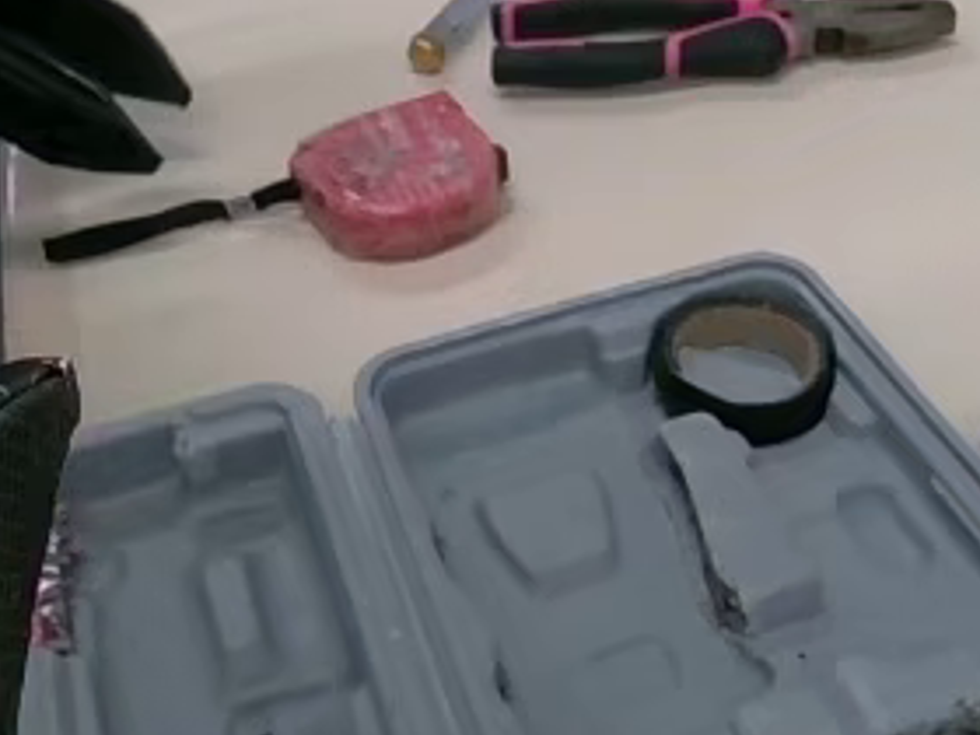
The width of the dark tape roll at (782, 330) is 4.2 centimetres.
